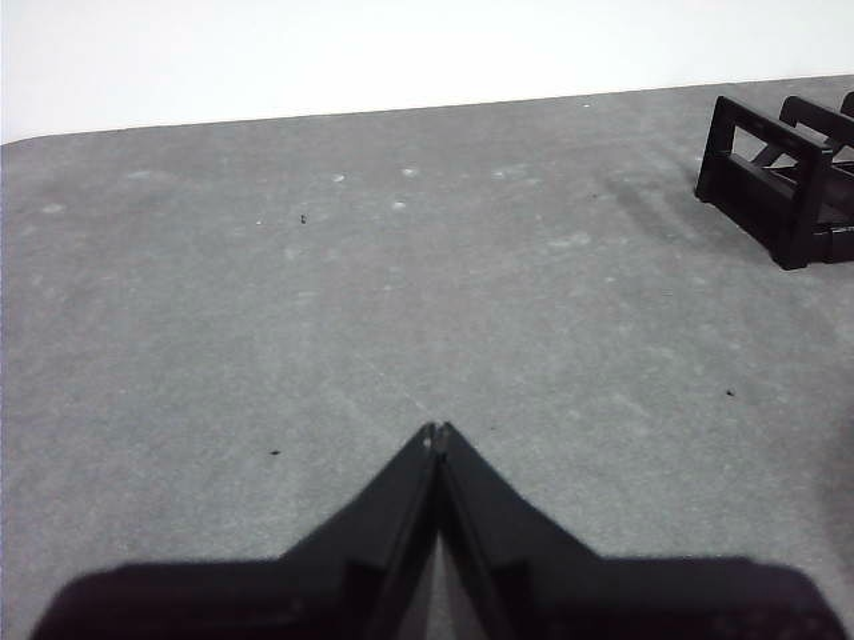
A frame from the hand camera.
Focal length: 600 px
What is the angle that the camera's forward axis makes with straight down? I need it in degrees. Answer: 54 degrees
